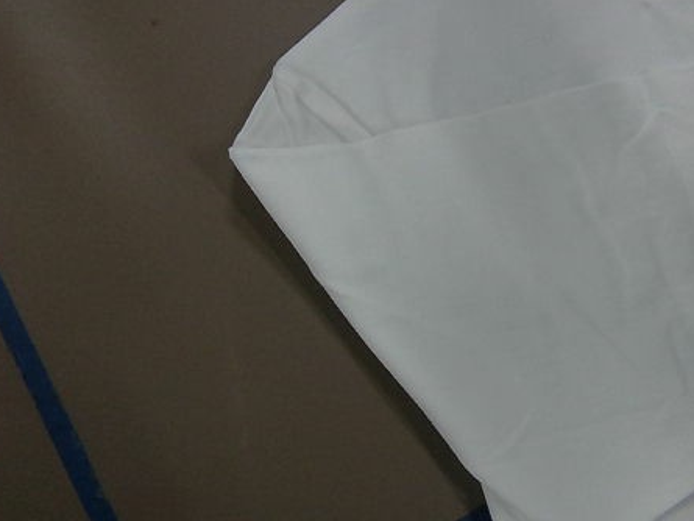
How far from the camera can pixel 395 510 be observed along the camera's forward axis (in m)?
0.31

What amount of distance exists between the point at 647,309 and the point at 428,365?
0.11 metres

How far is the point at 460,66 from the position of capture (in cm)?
36.8

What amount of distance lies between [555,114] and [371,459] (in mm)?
192

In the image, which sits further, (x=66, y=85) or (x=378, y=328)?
(x=66, y=85)

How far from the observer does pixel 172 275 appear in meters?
0.34

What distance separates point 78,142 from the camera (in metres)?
0.36

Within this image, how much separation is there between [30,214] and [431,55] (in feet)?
0.68

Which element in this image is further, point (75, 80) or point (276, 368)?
point (75, 80)

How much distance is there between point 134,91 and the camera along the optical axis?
364 millimetres

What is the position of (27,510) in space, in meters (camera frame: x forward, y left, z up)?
(0.314, 0.134, -0.106)

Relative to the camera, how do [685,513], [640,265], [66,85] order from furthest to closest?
[66,85] > [640,265] > [685,513]

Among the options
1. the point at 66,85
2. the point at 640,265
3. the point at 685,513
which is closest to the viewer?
the point at 685,513

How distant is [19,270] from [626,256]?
282 mm

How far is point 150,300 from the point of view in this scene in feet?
1.11

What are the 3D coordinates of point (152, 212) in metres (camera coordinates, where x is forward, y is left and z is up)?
(0.348, 0.091, 0.022)

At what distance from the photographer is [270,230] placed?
346 mm

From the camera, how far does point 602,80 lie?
365mm

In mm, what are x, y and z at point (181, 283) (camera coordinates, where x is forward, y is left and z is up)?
(339, 75, -10)

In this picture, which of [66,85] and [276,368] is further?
[66,85]

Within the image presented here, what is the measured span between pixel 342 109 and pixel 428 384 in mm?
141

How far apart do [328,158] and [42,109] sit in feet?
0.45

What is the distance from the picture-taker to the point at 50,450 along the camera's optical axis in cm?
32.0
